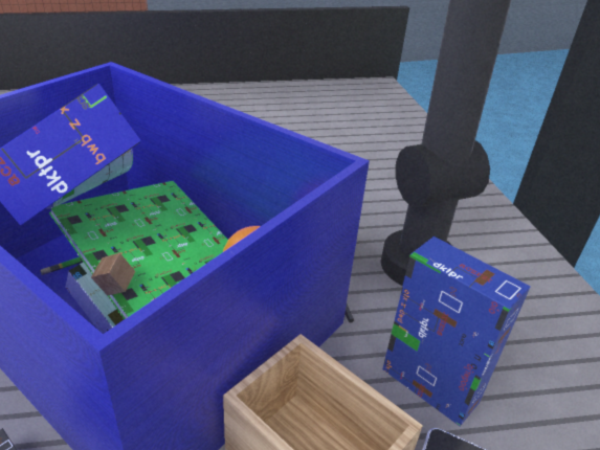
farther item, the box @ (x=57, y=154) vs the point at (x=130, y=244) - The point at (x=130, y=244).
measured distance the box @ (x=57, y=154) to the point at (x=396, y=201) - 54.5 cm.
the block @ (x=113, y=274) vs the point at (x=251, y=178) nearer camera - The block @ (x=113, y=274).
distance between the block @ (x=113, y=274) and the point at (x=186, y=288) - 16.9 cm.
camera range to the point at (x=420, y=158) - 58.4 cm.
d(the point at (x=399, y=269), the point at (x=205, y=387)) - 33.2 cm.
